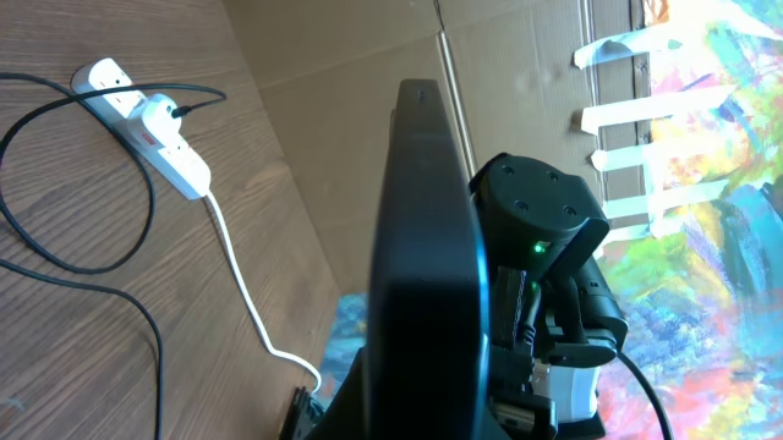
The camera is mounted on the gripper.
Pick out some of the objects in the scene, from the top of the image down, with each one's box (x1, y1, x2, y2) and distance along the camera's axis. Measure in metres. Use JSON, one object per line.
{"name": "colorful abstract painting", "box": [599, 0, 783, 439], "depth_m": 1.111}
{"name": "cardboard sheet", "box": [224, 0, 630, 293], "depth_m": 0.913}
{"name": "white plug adapter", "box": [72, 59, 210, 200], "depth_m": 0.464}
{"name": "black cable", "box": [549, 276, 588, 345], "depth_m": 0.251}

